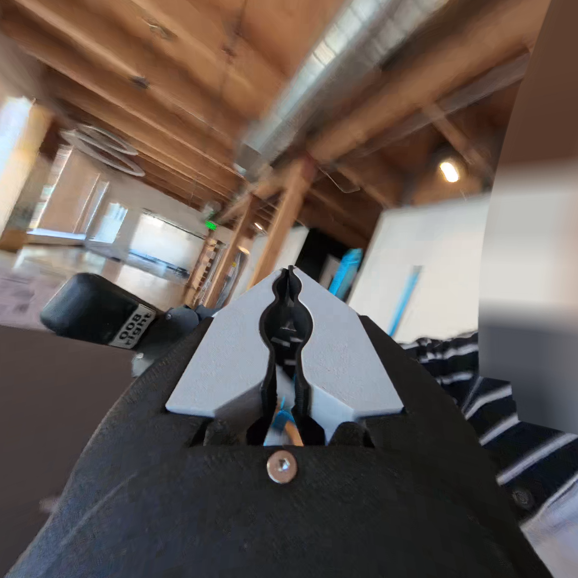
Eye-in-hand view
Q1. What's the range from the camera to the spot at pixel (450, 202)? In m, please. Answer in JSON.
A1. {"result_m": 2.780}

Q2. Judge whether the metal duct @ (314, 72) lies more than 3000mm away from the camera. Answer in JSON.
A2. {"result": false}

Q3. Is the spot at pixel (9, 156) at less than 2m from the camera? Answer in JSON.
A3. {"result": false}

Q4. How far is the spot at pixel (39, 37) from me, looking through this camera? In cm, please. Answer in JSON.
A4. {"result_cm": 325.5}

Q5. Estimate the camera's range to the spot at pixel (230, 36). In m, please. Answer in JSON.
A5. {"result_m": 2.432}

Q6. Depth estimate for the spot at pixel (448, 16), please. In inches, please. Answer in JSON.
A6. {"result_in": 55.6}

